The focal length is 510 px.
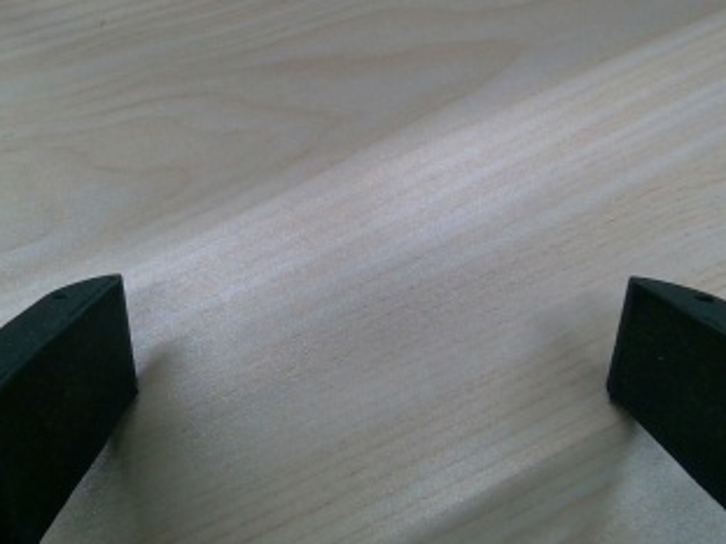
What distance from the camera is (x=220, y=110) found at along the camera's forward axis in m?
0.18

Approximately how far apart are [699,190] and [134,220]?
0.614 feet

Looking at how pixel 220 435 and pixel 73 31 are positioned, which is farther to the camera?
pixel 73 31

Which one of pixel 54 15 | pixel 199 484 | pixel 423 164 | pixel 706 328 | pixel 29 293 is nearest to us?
pixel 706 328

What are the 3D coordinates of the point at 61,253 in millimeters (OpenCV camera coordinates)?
(-93, -6, 149)

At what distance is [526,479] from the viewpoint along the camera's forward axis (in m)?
0.13

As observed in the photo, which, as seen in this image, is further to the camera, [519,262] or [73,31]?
[73,31]

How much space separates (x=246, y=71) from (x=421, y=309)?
4.57 inches

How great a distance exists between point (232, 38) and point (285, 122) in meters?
0.05

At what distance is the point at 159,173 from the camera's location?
166 mm

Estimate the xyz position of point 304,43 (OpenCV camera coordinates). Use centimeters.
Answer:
(-2.4, -9.2, 20.1)

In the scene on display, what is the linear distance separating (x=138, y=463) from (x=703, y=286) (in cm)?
16.8

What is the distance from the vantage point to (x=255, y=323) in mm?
143

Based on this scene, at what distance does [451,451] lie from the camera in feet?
0.43

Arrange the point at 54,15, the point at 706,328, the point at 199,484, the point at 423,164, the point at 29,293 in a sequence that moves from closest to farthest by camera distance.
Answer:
the point at 706,328, the point at 199,484, the point at 29,293, the point at 423,164, the point at 54,15

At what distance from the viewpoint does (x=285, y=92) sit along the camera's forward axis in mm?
187

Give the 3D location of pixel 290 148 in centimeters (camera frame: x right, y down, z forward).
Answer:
(-2.6, -4.3, 17.5)

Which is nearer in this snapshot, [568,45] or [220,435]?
[220,435]

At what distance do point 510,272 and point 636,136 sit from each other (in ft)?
0.26

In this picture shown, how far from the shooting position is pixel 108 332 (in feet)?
0.29

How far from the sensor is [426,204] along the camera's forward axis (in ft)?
0.55

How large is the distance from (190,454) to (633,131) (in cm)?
18.3

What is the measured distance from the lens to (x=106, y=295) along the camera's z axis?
0.283 feet
